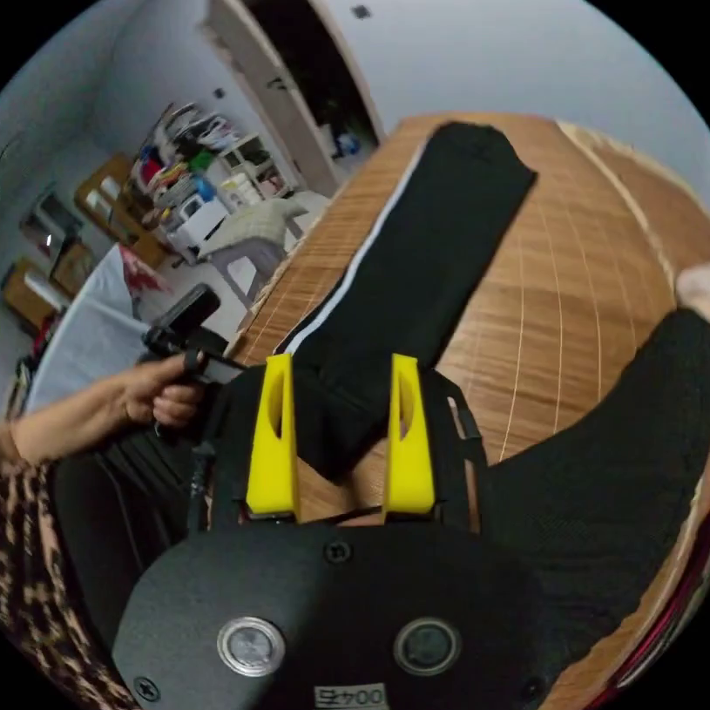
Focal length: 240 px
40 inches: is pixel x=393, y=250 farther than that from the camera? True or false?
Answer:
False.
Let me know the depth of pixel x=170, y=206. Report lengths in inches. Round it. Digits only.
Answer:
93
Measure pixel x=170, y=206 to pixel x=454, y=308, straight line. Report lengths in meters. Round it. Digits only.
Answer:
3.83
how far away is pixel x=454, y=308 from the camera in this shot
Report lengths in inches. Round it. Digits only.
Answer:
14
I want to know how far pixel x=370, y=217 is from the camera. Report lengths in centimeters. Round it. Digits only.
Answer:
57
